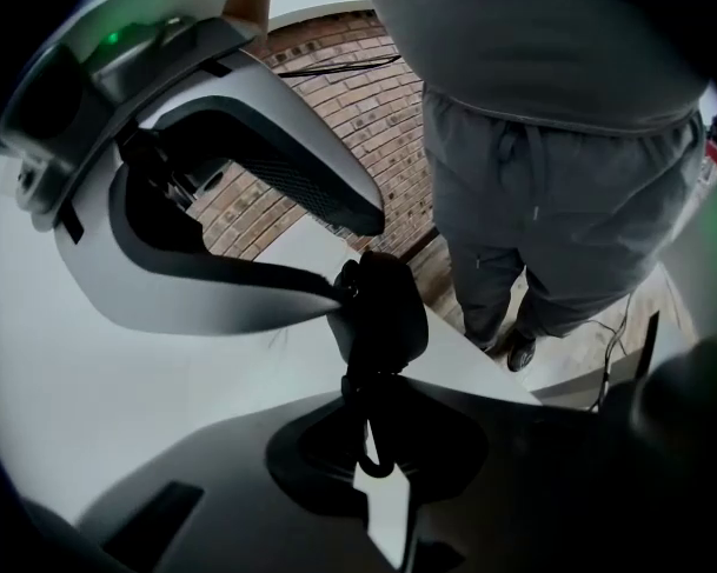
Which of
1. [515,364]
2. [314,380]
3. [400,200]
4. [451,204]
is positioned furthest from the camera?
[400,200]

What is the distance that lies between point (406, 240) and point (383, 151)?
540mm

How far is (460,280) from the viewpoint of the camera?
0.418 m

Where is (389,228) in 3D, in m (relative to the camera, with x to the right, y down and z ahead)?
(0.172, -0.329, 0.977)

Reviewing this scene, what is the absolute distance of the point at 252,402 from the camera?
237 mm

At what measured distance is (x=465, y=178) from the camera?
20.5 centimetres

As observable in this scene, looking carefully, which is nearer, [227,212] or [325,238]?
[325,238]

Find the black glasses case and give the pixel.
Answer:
(384, 312)

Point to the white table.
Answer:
(126, 400)

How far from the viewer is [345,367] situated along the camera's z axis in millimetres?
207

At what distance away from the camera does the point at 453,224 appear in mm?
304

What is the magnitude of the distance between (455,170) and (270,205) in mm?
687

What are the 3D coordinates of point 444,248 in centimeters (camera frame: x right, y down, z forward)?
(56.9, -25.4, 109.9)

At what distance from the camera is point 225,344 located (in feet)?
1.207

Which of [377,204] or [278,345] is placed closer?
[377,204]

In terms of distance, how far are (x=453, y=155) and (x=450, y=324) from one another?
0.805 m

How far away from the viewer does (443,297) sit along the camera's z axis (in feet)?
3.027

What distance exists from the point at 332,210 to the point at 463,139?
21.8 centimetres

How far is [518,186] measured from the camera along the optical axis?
0.466 feet
